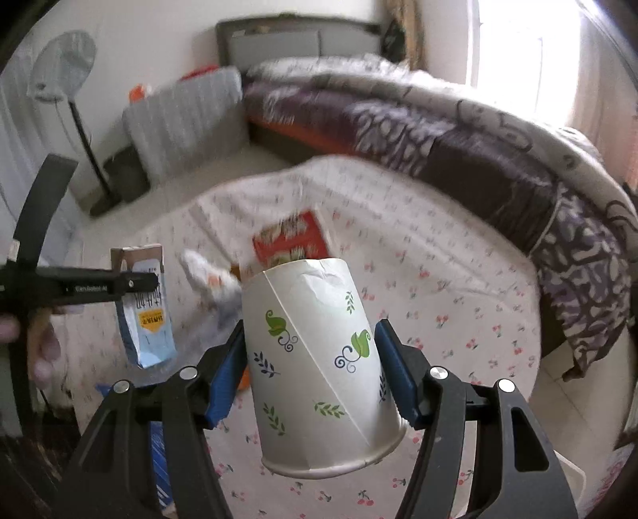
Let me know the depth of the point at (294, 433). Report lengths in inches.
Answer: 2.9 in from the camera.
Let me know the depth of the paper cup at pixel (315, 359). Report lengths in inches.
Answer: 3.3 in from the camera.
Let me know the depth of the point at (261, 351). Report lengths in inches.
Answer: 3.6 in from the camera.
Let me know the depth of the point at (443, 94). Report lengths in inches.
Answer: 18.5 in from the camera.
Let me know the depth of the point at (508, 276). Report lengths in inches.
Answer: 10.3 in from the camera.
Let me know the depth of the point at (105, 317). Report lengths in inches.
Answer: 10.5 in from the camera.
